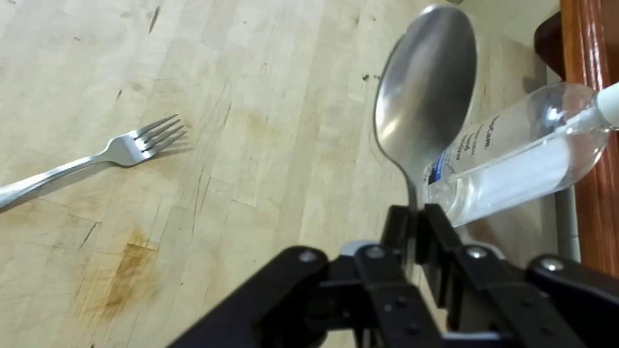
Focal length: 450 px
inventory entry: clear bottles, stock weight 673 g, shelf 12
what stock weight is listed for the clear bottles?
the listed stock weight is 673 g.
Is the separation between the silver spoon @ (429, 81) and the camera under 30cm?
yes
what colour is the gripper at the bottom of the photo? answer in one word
black
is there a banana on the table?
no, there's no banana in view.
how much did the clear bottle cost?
i can't tell what the bottle cost from a photo.
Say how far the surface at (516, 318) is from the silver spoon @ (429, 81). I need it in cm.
9.1
